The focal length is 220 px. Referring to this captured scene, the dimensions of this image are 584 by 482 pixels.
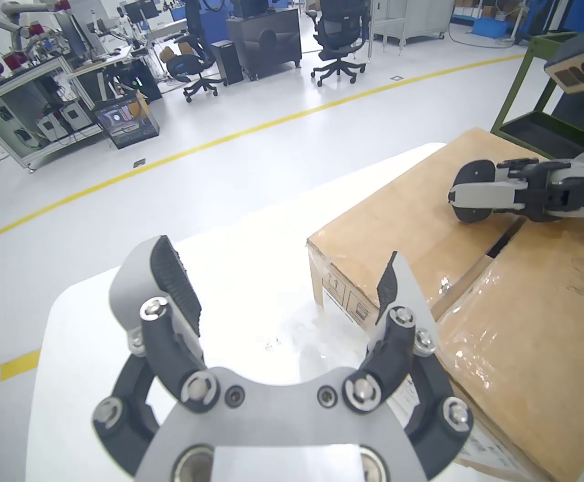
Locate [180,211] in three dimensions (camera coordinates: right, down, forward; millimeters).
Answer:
(-709, -216, 1478)

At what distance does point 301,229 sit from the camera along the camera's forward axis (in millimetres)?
440

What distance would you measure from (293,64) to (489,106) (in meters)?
2.662

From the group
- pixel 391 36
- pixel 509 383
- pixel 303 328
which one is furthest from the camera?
pixel 391 36

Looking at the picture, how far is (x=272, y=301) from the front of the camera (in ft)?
1.178

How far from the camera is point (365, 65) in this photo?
2656mm

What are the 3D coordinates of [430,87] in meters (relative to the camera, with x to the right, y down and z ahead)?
(1.597, -1.689, 2.239)

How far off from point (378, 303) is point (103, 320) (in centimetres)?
46.4

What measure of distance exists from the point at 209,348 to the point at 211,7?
4.115m

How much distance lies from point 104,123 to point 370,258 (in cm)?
292.7

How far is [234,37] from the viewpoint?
280.5cm

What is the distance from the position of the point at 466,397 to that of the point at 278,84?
3.419 meters

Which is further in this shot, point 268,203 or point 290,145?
point 290,145

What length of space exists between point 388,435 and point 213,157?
6.807 ft

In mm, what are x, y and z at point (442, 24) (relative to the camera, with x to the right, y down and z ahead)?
(2616, -3598, 3186)

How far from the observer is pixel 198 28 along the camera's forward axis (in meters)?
2.474

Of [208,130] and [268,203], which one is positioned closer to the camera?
[268,203]

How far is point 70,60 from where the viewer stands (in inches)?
73.75

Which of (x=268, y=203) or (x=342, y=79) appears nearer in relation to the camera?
(x=268, y=203)

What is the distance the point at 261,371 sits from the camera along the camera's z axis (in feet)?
0.978

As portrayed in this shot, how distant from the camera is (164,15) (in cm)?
365.7

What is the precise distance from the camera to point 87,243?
1410mm

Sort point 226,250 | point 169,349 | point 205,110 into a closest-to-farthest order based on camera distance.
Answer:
point 169,349, point 226,250, point 205,110
